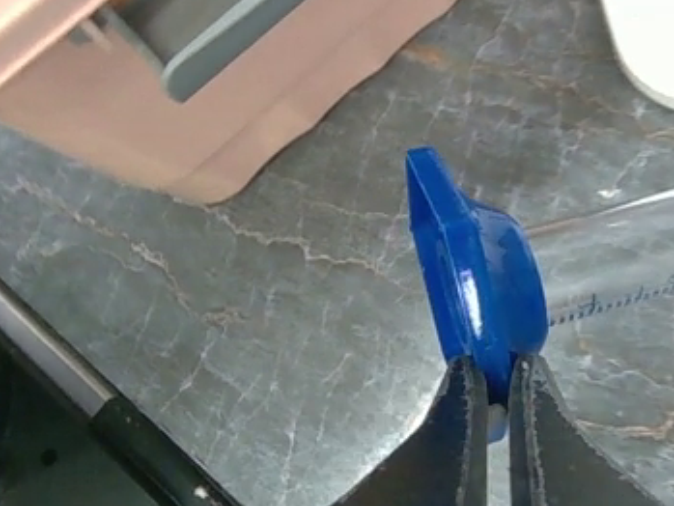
- How far are the surface at (149, 427) and the surface at (124, 281) from each other? Tell me briefly.
- approx 56 mm
- What depth does the camera see the surface at (294, 134) at? Tell me briefly.
- Somewhere near 307 mm.
- Quick one: depth of the surface at (35, 273)? Tell me briefly.
- 340 mm or so.
